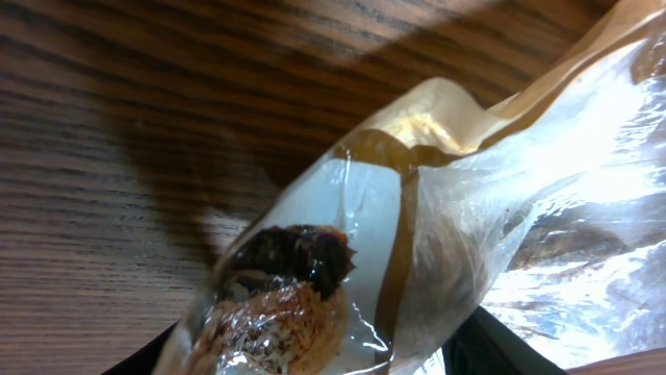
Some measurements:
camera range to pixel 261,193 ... 8 centimetres
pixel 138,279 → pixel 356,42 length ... 8 centimetres
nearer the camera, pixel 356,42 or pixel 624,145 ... pixel 356,42
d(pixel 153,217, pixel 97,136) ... 2 centimetres
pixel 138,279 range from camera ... 9 centimetres
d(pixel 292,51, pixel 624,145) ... 9 centimetres
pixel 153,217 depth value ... 8 centimetres
